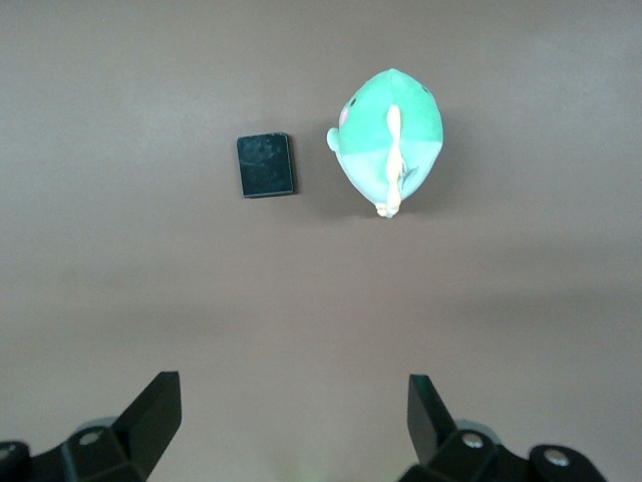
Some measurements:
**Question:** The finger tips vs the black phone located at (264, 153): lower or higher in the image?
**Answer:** Lower

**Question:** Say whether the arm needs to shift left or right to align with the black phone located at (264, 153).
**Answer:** Left

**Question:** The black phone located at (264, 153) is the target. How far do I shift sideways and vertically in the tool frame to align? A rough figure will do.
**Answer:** Left by 3 in and up by 5 in

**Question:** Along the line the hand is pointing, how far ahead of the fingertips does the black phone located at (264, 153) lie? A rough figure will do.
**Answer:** 15 in

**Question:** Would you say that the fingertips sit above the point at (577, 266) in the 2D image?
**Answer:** No

